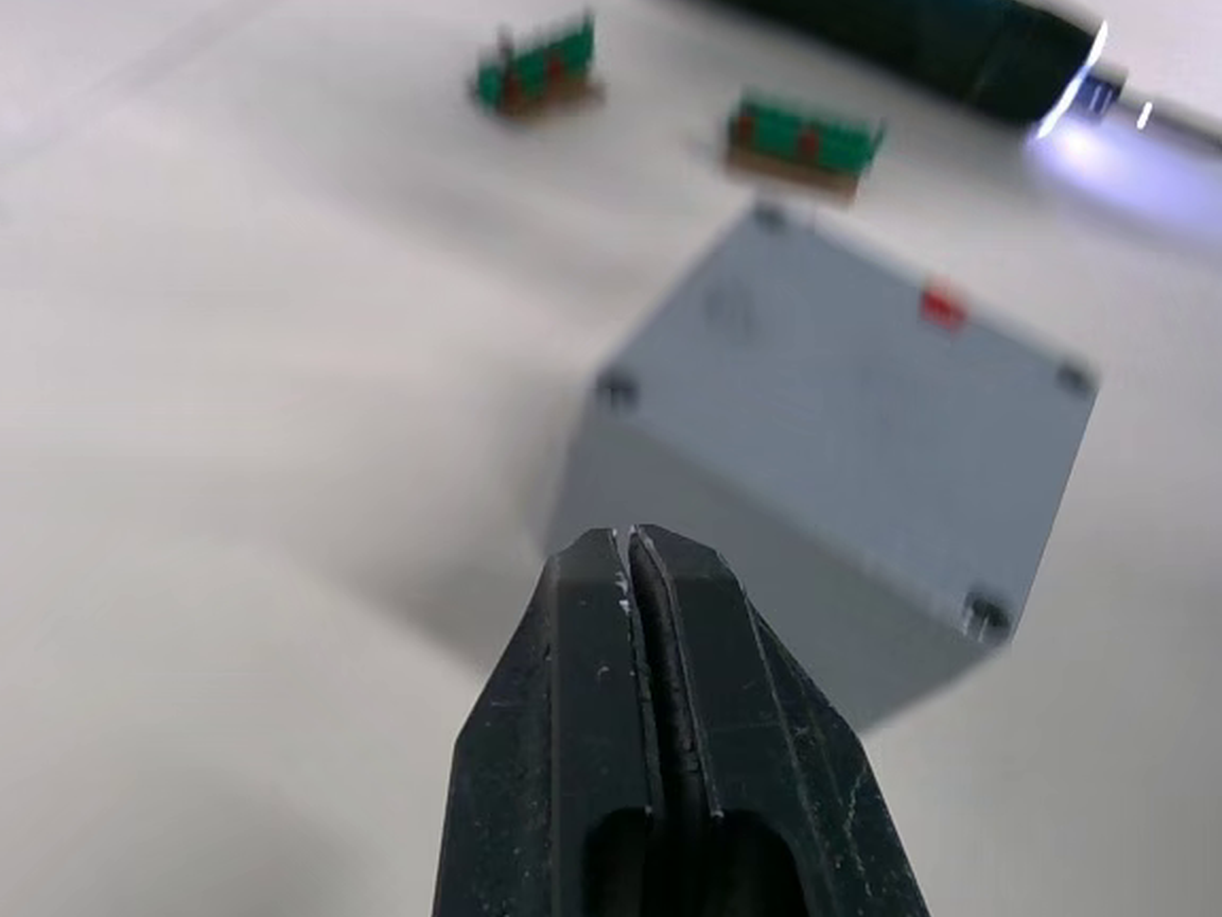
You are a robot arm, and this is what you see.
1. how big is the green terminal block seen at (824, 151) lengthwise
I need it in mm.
45 millimetres
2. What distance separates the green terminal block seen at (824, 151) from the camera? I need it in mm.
252 millimetres
